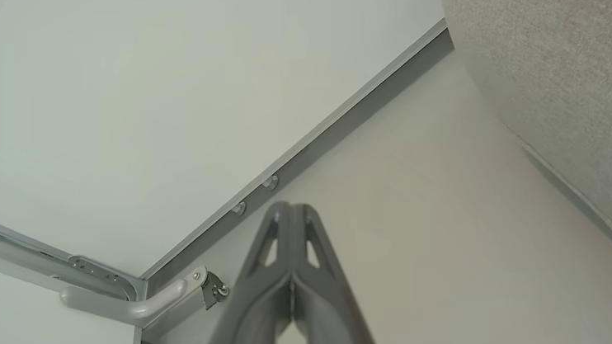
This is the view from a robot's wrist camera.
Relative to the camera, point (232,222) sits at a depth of 932 mm.
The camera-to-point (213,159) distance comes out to 758 mm.
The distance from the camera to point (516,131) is 421 mm.
